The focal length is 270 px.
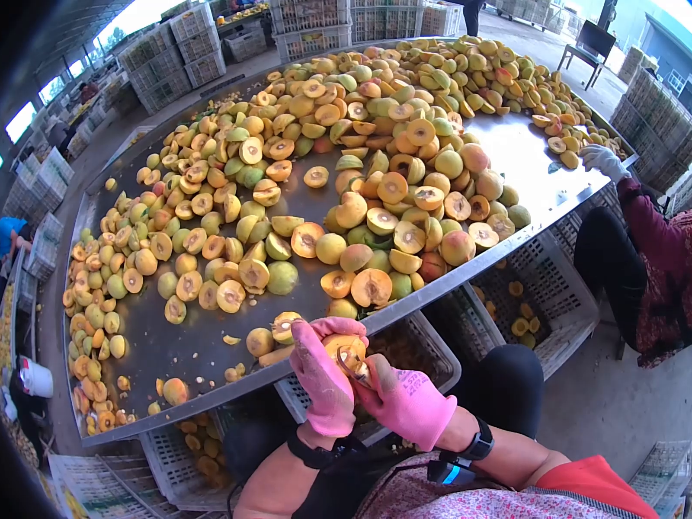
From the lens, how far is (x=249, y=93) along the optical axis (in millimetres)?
849

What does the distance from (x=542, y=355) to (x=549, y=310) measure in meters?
0.21

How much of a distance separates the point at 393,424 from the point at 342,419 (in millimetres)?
59

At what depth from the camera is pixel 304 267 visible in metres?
0.54

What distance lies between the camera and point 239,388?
0.36 meters

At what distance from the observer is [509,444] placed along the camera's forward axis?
0.24 metres

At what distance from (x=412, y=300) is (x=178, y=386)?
18.89 inches

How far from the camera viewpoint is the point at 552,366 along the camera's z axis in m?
0.46

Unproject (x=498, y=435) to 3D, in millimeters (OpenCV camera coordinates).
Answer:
(194, 234, 252)

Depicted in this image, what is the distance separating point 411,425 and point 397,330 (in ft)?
1.73

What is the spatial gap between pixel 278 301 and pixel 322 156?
0.38 metres

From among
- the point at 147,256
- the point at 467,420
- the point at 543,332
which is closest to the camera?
the point at 467,420

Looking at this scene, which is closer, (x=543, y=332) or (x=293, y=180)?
(x=293, y=180)

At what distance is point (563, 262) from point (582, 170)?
302 millimetres

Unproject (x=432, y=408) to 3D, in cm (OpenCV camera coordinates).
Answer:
(9.4, 16.9, 25.6)

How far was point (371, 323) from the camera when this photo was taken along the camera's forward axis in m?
0.39

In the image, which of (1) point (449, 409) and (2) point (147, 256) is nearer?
(1) point (449, 409)

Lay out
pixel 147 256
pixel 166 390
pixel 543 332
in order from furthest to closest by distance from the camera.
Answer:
pixel 543 332
pixel 147 256
pixel 166 390

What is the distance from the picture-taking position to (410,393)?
266 mm

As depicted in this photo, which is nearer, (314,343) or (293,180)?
(314,343)

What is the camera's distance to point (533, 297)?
0.75 m

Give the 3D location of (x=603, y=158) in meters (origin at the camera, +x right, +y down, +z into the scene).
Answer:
(0.651, -0.276, 0.404)

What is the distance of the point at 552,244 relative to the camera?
59.9 cm
